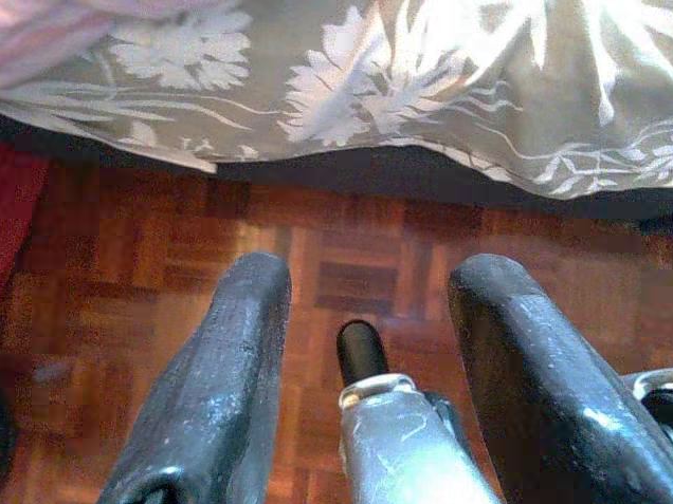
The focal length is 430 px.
Operator: Of the two, the parquet floor at x=126, y=273 and the point at x=231, y=280, which is closest to the camera? Answer "missing" if you can't see it.
Robot: the point at x=231, y=280
Operator: Can you see whether the point at x=76, y=35 or the point at x=314, y=479 is farther from the camera?
Robot: the point at x=314, y=479
